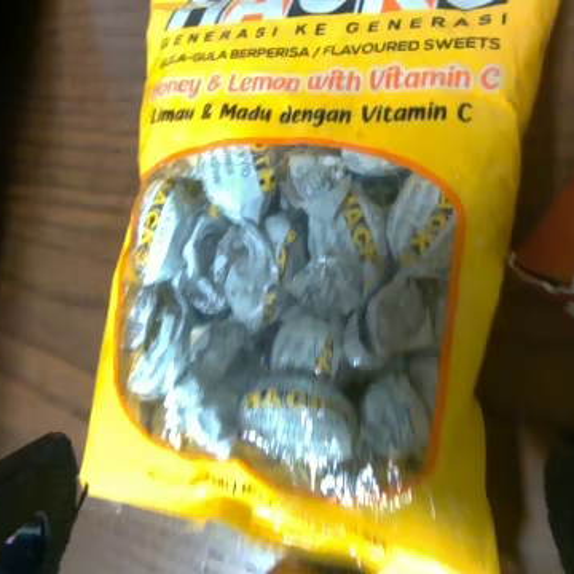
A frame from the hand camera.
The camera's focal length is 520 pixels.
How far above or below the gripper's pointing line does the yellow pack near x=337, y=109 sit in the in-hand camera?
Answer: up: 0.059 m
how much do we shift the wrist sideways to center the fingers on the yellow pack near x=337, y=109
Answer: right: 0.007 m
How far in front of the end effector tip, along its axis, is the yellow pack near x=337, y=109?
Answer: 0.045 m
